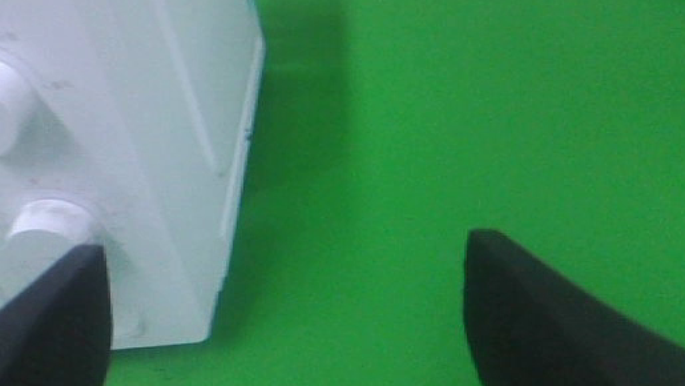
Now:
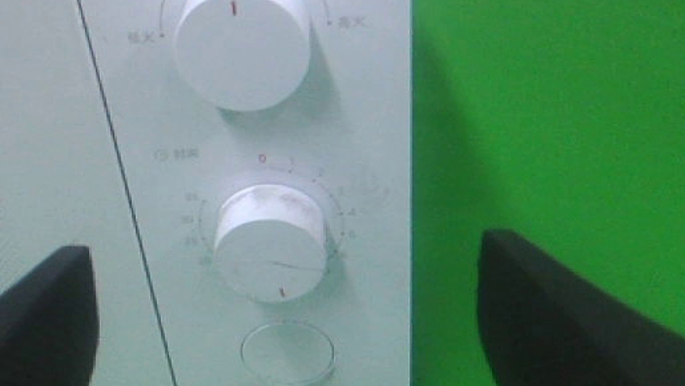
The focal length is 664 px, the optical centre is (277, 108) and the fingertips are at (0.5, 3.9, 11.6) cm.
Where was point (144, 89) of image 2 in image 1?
out of view
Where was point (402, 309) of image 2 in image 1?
[178, 278]
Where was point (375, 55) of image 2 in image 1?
[87, 105]
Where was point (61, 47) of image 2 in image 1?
out of view
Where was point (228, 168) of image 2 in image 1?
[12, 190]
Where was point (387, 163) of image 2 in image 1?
[126, 178]
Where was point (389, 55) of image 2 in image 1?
[97, 104]
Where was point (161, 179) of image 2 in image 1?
out of view
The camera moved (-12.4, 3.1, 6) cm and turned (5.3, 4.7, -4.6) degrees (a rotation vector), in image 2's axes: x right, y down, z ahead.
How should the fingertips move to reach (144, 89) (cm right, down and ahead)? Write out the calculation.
Match in image 1: out of view, so can't triangulate
Depth ≈ 19.9 cm
Right of the camera = (x - centre x) × depth / focal length = (144 - 277) × 19.9 / 664 = -4.0 cm
Down from the camera = (y - centre y) × depth / focal length = (89 - 108) × 19.9 / 664 = -0.6 cm
From the fingertips = (right, down, depth) - fingertips = (-4.0, -0.6, 19.9) - (0.5, 3.9, 11.6) = (-4.5, -4.5, 8.3) cm
Between the fingers? no
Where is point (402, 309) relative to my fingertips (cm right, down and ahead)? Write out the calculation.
Match in image 1: (178, 278)
Lens distortion: small
Corrected for the turn = (178, 278) rotated by (-5.3, -4.7, 4.6) degrees = (101, 337)
Parallax in x = 101 - 402 = -301 px
Pixels from centre = 101 - 277 = -176 px
Depth = (focal length × move right - pixels from centre × move ahead) / parallax = (664 × (-12.4) - (-176) × 6) / (-301) = (-8233.6 - (-1056)) / (-301) = -7177.6 / (-301) = 23.8 cm
Right of the camera = (x - centre x) × depth / focal length = (402 - 277) × 23.8 / 664 = 4.5 cm
Down from the camera = (y - centre y) × depth / focal length = (309 - 108) × 23.8 / 664 = 7.2 cm
From the fingertips = (right, down, depth) - fingertips = (4.5, 7.2, 23.8) - (0.5, 3.9, 11.6) = (4.0, 3.3, 12.2) cm
Between the fingers? no
